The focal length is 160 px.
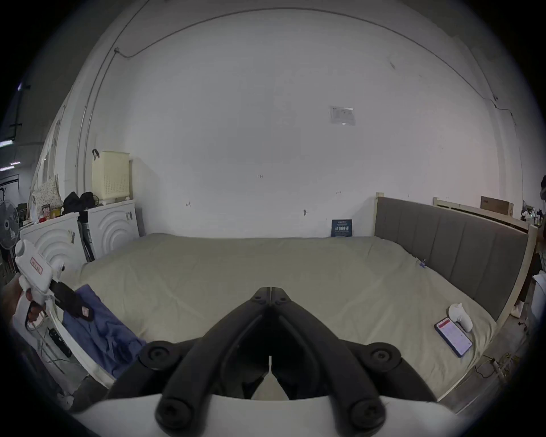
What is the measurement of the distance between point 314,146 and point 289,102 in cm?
41.3

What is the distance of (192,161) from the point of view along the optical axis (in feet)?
3.904

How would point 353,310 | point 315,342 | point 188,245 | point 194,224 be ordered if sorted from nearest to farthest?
point 315,342
point 353,310
point 188,245
point 194,224

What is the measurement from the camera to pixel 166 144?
116.9 cm

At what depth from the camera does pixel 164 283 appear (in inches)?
21.50

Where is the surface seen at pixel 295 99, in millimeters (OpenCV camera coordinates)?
(173, -941, 1047)

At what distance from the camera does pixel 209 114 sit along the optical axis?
110.4 centimetres

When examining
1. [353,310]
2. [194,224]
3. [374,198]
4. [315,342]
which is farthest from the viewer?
[194,224]

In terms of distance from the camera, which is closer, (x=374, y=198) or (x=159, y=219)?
(x=374, y=198)

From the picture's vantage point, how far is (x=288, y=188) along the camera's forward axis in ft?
3.916

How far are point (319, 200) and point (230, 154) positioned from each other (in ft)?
2.535

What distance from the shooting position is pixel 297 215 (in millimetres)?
1227

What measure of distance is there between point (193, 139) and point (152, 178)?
559 mm

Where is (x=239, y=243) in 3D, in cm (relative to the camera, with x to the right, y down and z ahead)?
(-23.1, 16.8, 110.3)

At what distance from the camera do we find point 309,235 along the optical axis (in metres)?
1.252

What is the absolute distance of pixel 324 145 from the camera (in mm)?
1112

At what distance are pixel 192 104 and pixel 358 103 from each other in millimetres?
1441

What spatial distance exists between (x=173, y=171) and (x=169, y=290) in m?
1.101

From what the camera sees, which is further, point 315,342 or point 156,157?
point 156,157

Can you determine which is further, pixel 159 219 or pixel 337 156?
pixel 159 219

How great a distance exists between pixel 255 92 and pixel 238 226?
1117mm

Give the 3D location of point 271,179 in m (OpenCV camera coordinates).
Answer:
(-0.010, -0.292, 1.188)

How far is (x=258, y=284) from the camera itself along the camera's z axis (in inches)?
23.57
